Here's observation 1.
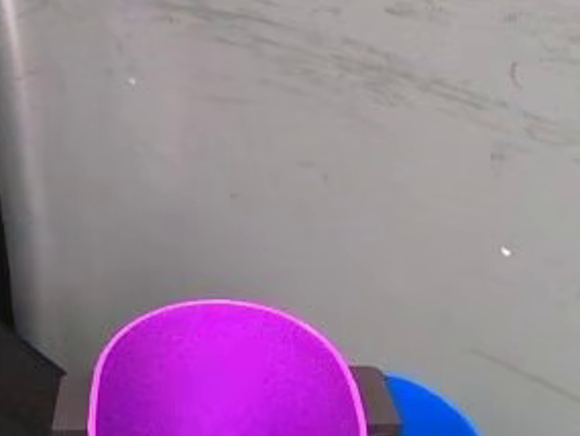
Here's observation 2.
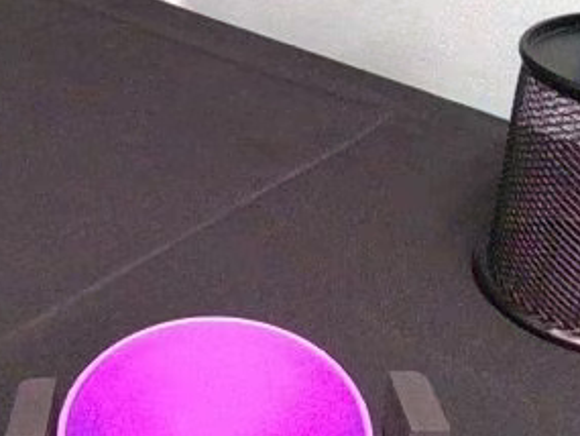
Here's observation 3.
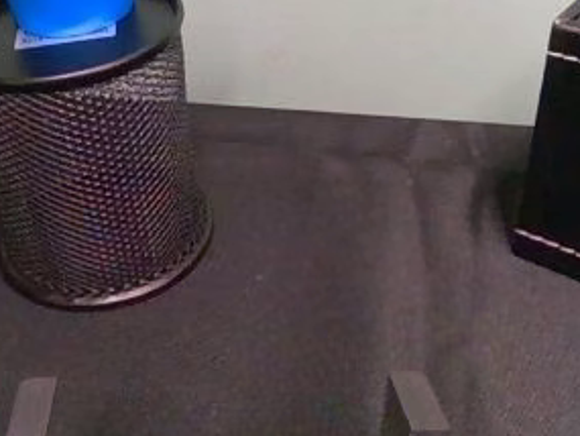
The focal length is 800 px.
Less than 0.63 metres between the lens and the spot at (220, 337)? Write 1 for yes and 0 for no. 1
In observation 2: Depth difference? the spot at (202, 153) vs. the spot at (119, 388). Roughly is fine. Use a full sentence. The difference in camera distance, the spot at (202, 153) minus the spot at (119, 388), is 0.25 metres.
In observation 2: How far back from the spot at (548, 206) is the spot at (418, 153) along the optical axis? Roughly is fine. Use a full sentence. The range offset of the spot at (418, 153) beyond the spot at (548, 206) is 0.13 metres.
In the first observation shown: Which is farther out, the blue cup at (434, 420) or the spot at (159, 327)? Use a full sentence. Of the blue cup at (434, 420) and the spot at (159, 327), the one with the larger depth is the blue cup at (434, 420).
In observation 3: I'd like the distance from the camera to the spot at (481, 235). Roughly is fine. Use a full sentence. The spot at (481, 235) sits 0.32 metres from the camera.
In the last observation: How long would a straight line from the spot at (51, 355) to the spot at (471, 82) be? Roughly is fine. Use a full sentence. Measured point to point, the spot at (51, 355) and the spot at (471, 82) are 0.47 metres apart.
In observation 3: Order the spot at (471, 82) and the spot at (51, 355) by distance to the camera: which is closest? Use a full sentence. The nearer to the camera, of the spot at (471, 82) and the spot at (51, 355), is the spot at (51, 355).
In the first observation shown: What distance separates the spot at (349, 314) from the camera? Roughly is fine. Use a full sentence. The spot at (349, 314) has a depth from the camera of 0.71 metres.
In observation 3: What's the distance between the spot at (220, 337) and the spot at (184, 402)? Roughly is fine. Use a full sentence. The vector from the spot at (220, 337) to the spot at (184, 402) has a length of 0.03 metres.
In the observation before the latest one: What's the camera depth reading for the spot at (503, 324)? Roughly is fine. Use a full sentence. The spot at (503, 324) is at a depth of 0.32 metres.
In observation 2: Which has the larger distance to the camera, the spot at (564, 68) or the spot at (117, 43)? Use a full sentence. Out of the spot at (564, 68) and the spot at (117, 43), the one further from the camera is the spot at (117, 43).
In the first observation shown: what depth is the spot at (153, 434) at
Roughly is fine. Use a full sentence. The distance between the lens and the spot at (153, 434) is 0.17 metres.
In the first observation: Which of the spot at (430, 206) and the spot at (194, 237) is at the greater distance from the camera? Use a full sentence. Comparing the spot at (430, 206) with the spot at (194, 237), the object at greater depth is the spot at (194, 237).
